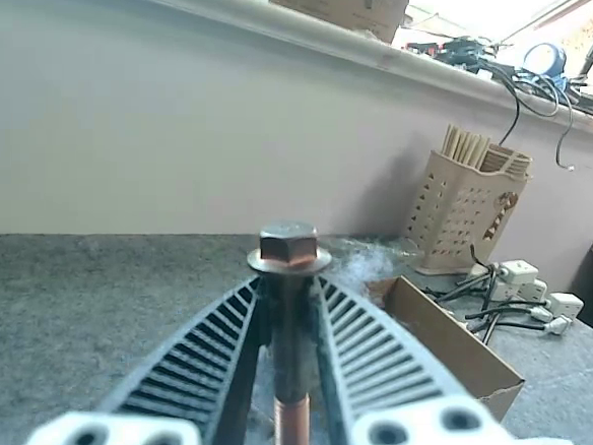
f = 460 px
Of the two, the copper hex-head bolt @ (288, 247) and the spot at (522, 73), the one nearest the camera is the copper hex-head bolt @ (288, 247).
From the lens, the spot at (415, 167) is about 0.677 meters away.
The spot at (63, 227) sits 0.462 meters from the camera.
The depth at the spot at (278, 358) is 0.136 meters.
In the depth comparison of the spot at (113, 157) and the spot at (319, 211), the closer one is the spot at (113, 157).
